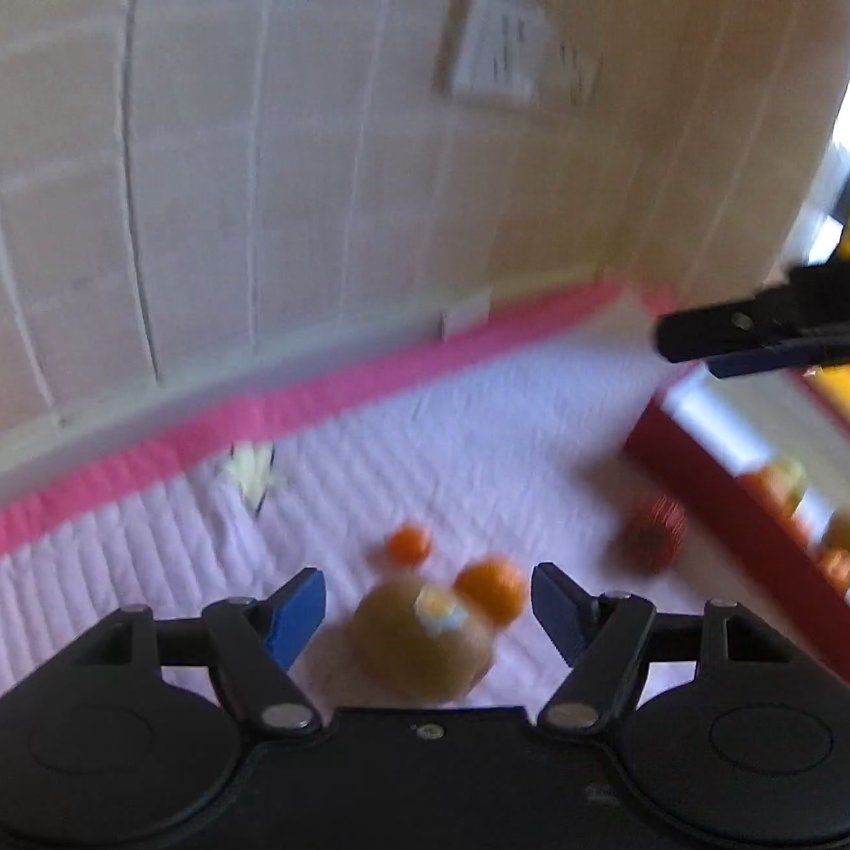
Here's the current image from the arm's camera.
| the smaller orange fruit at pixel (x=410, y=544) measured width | 25 millimetres |
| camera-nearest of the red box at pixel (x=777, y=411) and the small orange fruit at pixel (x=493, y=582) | the small orange fruit |
